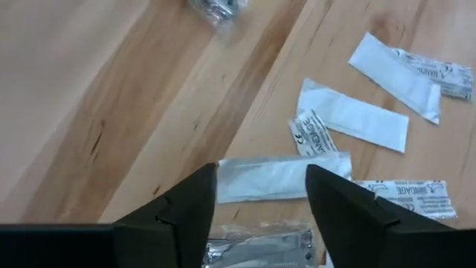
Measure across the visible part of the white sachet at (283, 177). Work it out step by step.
Real size ≈ 2.6 cm
Edge pixels: (282, 156), (285, 198)
Size in pixels = √((285 - 282)² + (198 - 156)²) = 42 px
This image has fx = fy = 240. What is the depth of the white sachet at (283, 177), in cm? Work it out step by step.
Depth = focal length · real size / size in pixels = 240 · 2.6 / 42 = 14.9 cm
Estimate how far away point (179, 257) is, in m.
0.062
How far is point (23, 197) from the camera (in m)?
0.122
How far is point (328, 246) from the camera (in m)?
0.085
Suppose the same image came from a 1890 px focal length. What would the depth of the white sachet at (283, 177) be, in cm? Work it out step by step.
Depth = focal length · real size / size in pixels = 1890 · 2.6 / 42 = 117.0 cm
